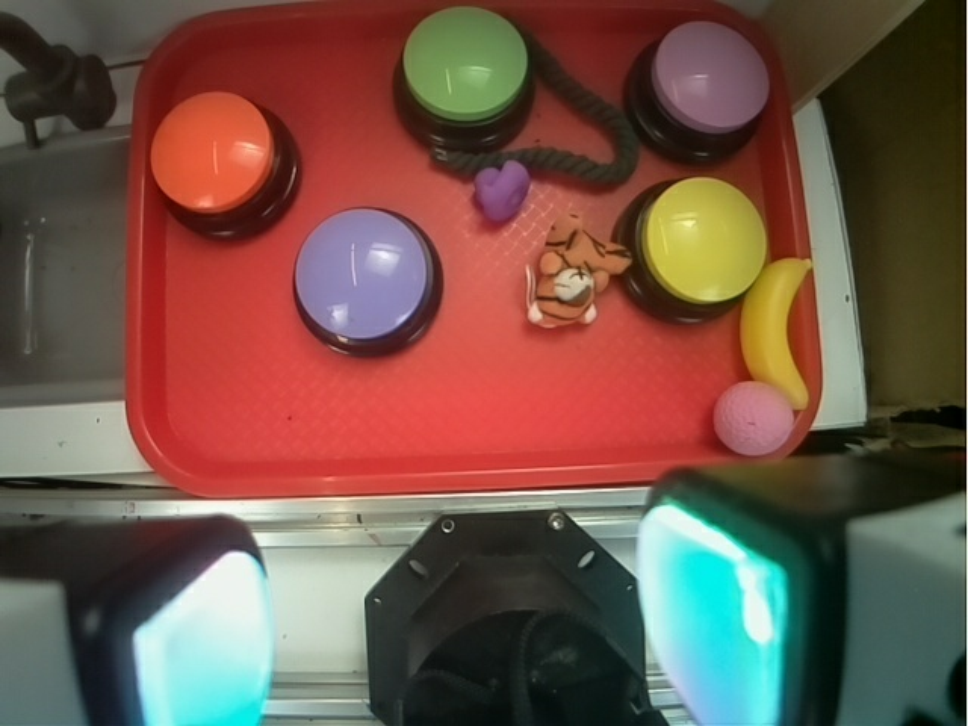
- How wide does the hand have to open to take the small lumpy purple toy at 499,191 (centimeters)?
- 3.2 cm
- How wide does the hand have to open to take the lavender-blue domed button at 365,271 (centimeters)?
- 8.1 cm
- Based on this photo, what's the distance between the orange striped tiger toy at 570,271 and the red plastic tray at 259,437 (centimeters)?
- 20.4 cm
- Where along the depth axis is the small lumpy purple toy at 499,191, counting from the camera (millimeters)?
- 276 mm
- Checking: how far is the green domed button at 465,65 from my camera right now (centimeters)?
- 27.6 cm
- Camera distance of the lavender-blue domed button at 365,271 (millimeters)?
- 269 mm
